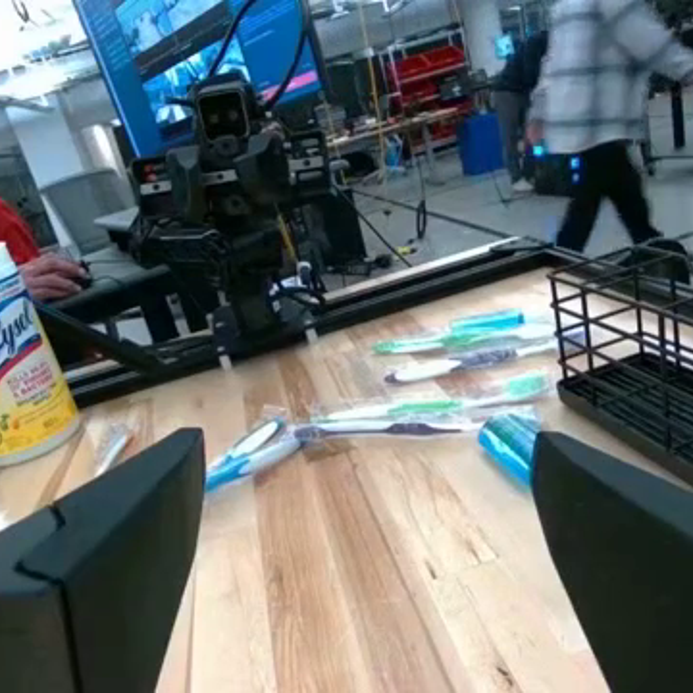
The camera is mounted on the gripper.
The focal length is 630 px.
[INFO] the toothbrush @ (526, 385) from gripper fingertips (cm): 42.8
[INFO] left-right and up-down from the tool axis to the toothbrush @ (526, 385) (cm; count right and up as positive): [16.3, -15.0]
